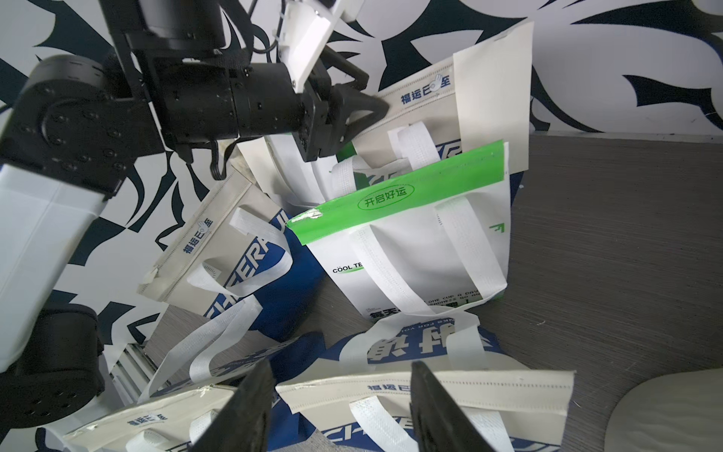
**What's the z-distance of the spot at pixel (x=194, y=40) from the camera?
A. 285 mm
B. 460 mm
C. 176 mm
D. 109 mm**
C

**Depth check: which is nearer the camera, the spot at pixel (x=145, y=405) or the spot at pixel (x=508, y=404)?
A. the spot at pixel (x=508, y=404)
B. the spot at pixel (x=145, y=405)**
A

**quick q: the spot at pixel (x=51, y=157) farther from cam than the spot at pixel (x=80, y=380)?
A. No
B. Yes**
A

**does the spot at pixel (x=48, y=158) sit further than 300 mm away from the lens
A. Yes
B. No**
B

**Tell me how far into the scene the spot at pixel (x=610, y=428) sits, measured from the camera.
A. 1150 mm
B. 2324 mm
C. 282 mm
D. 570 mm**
C

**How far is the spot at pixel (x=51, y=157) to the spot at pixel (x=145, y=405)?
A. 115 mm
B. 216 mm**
B

